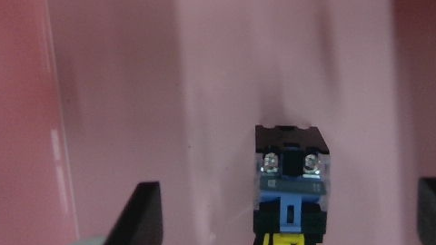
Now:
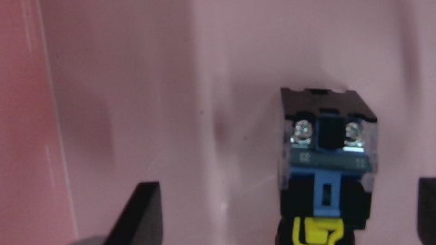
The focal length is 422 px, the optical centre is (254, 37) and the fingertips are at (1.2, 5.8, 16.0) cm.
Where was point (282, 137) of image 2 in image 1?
[255, 167]
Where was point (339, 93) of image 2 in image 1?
[303, 130]
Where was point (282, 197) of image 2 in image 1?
[254, 217]
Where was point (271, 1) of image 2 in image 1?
[247, 54]
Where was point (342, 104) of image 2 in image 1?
[303, 139]
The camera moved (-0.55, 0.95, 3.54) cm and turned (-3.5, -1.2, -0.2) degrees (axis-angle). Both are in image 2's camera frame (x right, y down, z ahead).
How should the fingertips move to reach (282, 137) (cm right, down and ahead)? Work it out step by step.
Match in image 1: (255, 167)
Lens distortion: small
With the camera's turn undone = (255, 167) rotated by (3.5, 1.2, 0.2) degrees = (263, 139)
Disparity in x = 263 - 282 = -19 px
Pixels from centre = 263 - 254 = 9 px
Depth = (focal length * move right - pixels from centre * move ahead) / disparity = (422 * (-0.55) - 9 * 3.54) / (-19) = (-232.1 - 31.86) / (-19) = -263.96 / (-19) = 13.9 cm
Right of the camera = (x - centre x) * depth / focal length = (282 - 254) * 13.9 / 422 = 0.9 cm
Down from the camera = (y - centre y) * depth / focal length = (137 - 37) * 13.9 / 422 = 3.3 cm
Offset = (right, down, depth) - fingertips = (0.9, 3.3, 13.9) - (1.2, 5.8, 16.0) = (-0.3, -2.5, -2.1) cm
Between the fingers? no
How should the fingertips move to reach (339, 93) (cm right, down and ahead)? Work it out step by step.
Match in image 1: (303, 130)
Lens distortion: small
With the camera's turn undone = (303, 130) rotated by (3.5, 1.2, 0.2) degrees = (311, 104)
Disparity in x = 311 - 339 = -28 px
Pixels from centre = 311 - 254 = 57 px
Depth = (focal length * move right - pixels from centre * move ahead) / disparity = (422 * (-0.55) - 57 * 3.54) / (-28) = (-232.1 - 201.78) / (-28) = -433.88 / (-28) = 15.5 cm
Right of the camera = (x - centre x) * depth / focal length = (339 - 254) * 15.5 / 422 = 3.1 cm
Down from the camera = (y - centre y) * depth / focal length = (93 - 37) * 15.5 / 422 = 2.1 cm
Offset = (right, down, depth) - fingertips = (3.1, 2.1, 15.5) - (1.2, 5.8, 16.0) = (1.9, -3.7, -0.5) cm
Between the fingers? no
